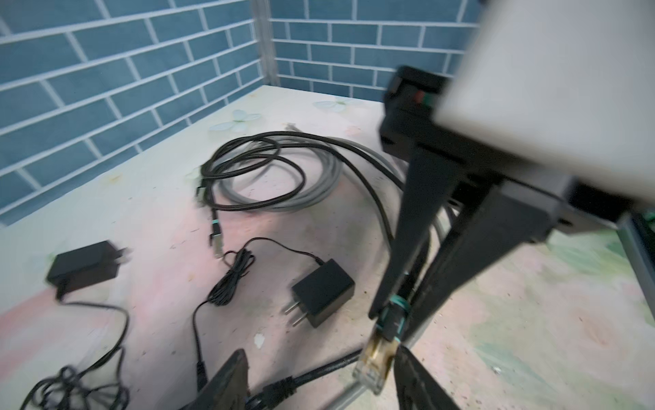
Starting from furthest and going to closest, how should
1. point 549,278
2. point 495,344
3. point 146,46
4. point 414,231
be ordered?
point 146,46 > point 549,278 > point 495,344 > point 414,231

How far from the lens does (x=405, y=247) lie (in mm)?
102

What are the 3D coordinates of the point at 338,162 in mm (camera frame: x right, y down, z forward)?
(31, -89, 360)

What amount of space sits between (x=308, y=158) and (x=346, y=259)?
0.672 feet

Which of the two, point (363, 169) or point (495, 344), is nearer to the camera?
point (495, 344)

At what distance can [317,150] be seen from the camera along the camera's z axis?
40.4cm

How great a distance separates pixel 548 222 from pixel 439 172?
0.04 meters

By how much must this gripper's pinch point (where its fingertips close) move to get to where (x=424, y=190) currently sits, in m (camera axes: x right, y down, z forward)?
(0.045, -0.064, 0.001)

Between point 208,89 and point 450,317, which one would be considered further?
point 208,89

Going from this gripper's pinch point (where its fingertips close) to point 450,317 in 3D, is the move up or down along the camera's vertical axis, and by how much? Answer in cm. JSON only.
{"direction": "down", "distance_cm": 2.9}

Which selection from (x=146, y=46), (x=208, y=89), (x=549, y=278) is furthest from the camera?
(x=208, y=89)

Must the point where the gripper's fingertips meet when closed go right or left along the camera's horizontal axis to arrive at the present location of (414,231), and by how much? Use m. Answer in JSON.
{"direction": "right", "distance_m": 0.042}

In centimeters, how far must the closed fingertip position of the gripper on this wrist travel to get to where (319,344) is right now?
11.6

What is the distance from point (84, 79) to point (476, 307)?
0.61 metres

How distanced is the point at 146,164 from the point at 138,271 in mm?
235

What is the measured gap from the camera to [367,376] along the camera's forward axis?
0.09 metres

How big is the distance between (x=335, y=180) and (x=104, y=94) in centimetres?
41.9

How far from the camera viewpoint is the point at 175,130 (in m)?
0.51

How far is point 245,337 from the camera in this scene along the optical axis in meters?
0.21

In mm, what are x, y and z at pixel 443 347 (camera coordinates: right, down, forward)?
(106, 98, 194)

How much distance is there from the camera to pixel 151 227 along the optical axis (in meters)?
0.31

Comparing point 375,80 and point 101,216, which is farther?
point 375,80

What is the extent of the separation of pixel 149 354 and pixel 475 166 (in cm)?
27.0

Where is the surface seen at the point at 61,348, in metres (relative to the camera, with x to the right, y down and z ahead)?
(-0.235, 0.105, 0.209)

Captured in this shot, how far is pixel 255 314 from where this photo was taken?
0.726 ft

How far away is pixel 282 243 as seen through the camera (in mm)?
277

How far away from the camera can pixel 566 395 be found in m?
0.17
